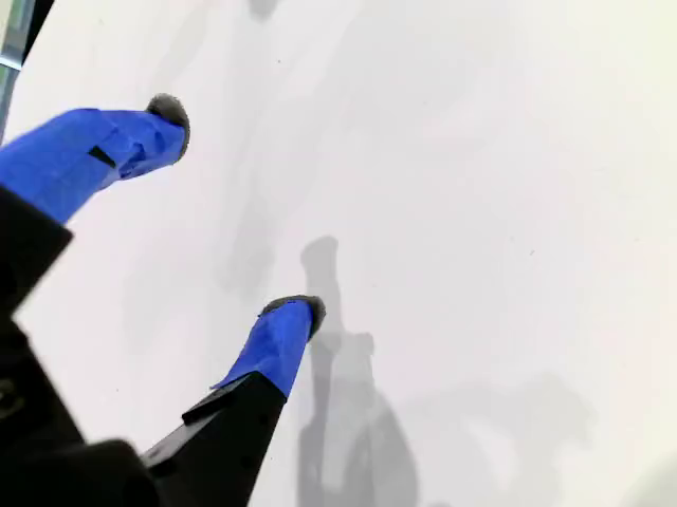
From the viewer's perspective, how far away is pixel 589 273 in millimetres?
109

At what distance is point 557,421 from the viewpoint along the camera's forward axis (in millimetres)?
108

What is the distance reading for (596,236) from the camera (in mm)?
109

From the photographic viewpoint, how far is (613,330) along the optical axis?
0.10 metres

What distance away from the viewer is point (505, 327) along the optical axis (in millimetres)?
118

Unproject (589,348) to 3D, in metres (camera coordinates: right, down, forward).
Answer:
(0.055, 0.021, 0.107)

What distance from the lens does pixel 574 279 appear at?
111 mm

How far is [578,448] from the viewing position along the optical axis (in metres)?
0.10

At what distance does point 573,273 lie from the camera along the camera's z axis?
111 mm

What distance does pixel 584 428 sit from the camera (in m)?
0.10
